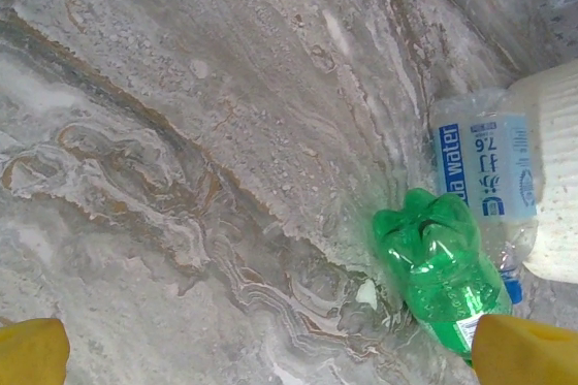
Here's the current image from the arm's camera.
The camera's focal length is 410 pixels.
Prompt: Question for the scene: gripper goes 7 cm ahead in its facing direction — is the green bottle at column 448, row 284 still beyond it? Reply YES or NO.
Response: YES

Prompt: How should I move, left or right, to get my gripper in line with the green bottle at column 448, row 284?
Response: I'm going with right.

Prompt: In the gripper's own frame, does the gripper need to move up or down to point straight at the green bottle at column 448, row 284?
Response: You'd move down.

